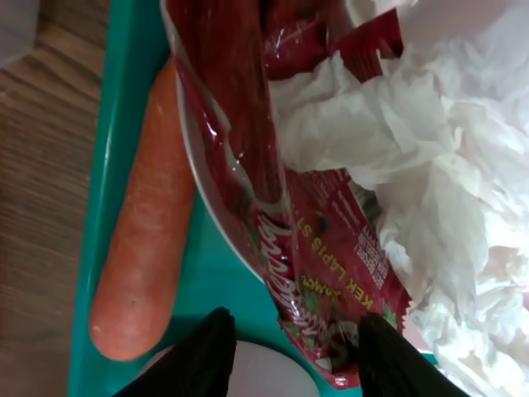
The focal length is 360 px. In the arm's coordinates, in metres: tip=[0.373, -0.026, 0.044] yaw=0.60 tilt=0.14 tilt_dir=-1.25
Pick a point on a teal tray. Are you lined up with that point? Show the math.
Teal tray: pixel (219, 285)
Where the gripper would land: (294, 326)
Gap right in the image ≈ -0.037 m
Gap up in the image ≈ -0.039 m, ignoring height (the point only appears above the landing spot because of the viewpoint)
Image right, in the arm's axes = (cos(yaw), sin(yaw)) = (cos(0.60), sin(0.60)) = (0.825, 0.565)
Image up, in the arm's axes = (-sin(yaw), cos(yaw)) = (-0.565, 0.825)
Move = gap right × image right + gap up × image up = -0.037 × (0.825, 0.565) + (-0.039) × (-0.565, 0.825) = (-0.008, -0.053) m
Goal = tip + move = (0.373, -0.026) + (-0.008, -0.053) = (0.365, -0.079) m
Distance to move = √((-0.008)² + (-0.053)²) = 0.054 m
Lined up (within 0.02 m)? 0.054 ≥ 0.02, so no
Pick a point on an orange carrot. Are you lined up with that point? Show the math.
Orange carrot: pixel (136, 293)
Where the gripper would land: (294, 326)
Gap right in the image ≈ -0.058 m
Gap up in the image ≈ -0.018 m, ignoring height (the point only appears above the landing spot because of the viewpoint)
Image right, in the arm's axes = (cos(yaw), sin(yaw)) = (cos(0.60), sin(0.60)) = (0.825, 0.565)
Image up, in the arm's axes = (-sin(yaw), cos(yaw)) = (-0.565, 0.825)
Move = gap right × image right + gap up × image up = -0.058 × (0.825, 0.565) + (-0.018) × (-0.565, 0.825) = (-0.038, -0.048) m
Goal = tip + move = (0.373, -0.026) + (-0.038, -0.048) = (0.335, -0.074) m
Distance to move = √((-0.038)² + (-0.048)²) = 0.061 m
Lined up (within 0.02 m)? 0.061 ≥ 0.02, so no
